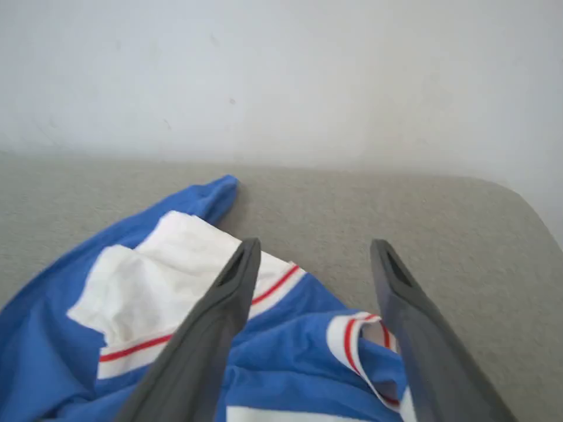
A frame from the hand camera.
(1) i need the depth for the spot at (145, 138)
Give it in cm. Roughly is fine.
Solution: 55
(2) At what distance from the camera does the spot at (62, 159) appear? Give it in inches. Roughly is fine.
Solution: 18
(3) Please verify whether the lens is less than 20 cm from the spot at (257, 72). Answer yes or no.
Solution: no
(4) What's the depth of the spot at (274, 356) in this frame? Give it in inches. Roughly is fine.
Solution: 8
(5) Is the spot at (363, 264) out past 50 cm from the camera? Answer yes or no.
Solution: no
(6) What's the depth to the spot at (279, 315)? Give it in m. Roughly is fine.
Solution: 0.24
